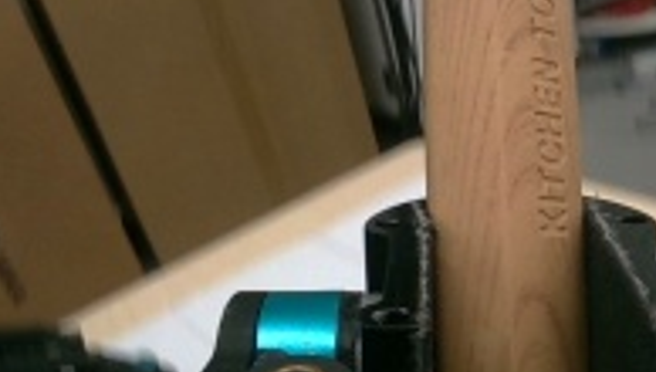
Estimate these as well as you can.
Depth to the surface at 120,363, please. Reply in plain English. The surface at 120,363 sits about 0.35 meters away.
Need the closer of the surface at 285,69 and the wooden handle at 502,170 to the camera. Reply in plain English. The wooden handle at 502,170 sits closer.
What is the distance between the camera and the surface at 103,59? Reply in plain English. I'd say 1.76 meters.
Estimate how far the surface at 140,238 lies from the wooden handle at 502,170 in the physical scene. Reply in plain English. That's roughly 1.85 meters.
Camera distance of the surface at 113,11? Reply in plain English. Somewhere near 1.76 meters.
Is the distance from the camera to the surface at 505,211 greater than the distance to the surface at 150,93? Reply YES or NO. NO
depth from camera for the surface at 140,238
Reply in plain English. Roughly 1.87 meters from the viewpoint.
